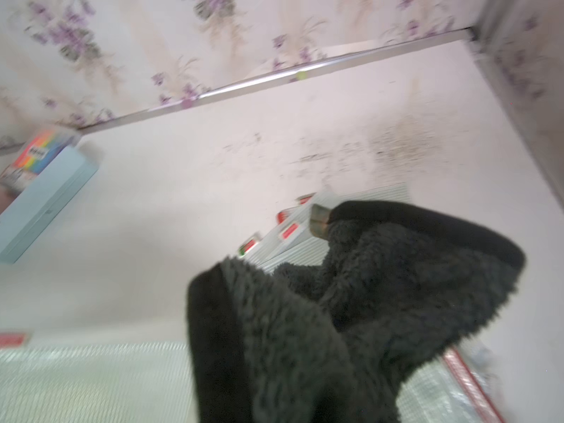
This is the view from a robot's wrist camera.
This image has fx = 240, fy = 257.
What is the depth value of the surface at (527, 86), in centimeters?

36.1 cm

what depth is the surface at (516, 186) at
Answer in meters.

0.290 m

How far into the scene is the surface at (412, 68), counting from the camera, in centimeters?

38.1 cm

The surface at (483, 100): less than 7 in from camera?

nope

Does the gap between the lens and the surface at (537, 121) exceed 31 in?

nope

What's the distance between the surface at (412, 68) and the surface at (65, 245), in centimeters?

61.7 cm

